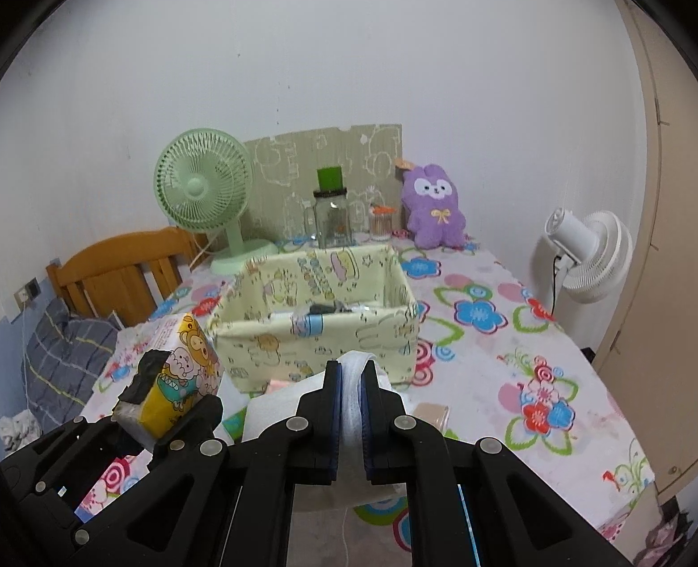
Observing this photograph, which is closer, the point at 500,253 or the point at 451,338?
the point at 451,338

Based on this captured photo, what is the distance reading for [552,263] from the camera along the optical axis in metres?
0.76

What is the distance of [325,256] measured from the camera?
0.35 metres

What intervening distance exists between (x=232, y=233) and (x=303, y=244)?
0.591ft

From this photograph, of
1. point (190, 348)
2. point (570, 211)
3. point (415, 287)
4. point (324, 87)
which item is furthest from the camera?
point (570, 211)

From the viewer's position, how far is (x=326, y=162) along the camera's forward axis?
63.6 centimetres

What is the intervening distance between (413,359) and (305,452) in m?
0.20

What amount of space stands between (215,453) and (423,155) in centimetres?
71.6

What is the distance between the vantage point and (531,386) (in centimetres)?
23.7

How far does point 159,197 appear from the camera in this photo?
1.457ft

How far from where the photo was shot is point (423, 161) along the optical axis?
635 millimetres

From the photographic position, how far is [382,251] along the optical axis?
353 mm

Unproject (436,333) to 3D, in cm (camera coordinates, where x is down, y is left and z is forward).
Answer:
(6.3, -11.2, 33.8)

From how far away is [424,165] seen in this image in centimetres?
64.0

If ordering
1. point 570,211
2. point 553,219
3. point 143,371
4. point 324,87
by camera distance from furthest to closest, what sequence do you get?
point 570,211 > point 553,219 > point 324,87 > point 143,371

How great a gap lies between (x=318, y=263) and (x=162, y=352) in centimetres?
26.2

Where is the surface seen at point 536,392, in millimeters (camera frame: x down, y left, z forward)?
(113, -201, 229)

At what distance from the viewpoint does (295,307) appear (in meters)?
0.38

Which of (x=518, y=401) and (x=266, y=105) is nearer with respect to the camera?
(x=518, y=401)

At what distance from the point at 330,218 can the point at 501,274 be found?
1.161ft

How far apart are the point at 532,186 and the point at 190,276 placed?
96.4cm

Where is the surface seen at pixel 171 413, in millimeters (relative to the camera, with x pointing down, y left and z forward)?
(56, 79, 93)

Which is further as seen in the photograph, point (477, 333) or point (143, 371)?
point (477, 333)
